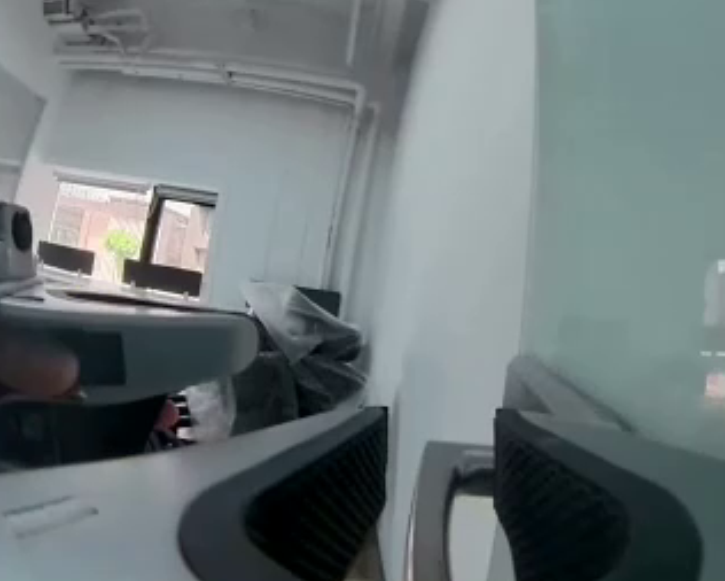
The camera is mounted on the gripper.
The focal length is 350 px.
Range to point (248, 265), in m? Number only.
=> 3.23
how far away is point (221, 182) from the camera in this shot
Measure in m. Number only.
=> 3.25
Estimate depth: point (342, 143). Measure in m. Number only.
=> 3.23
